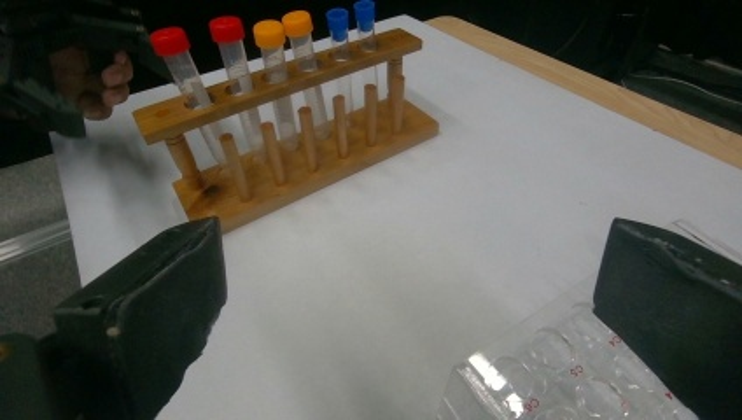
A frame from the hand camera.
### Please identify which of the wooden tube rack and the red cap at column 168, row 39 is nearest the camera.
the red cap

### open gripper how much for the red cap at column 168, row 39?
2.1 cm

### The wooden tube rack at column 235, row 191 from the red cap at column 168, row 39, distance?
11.8 cm

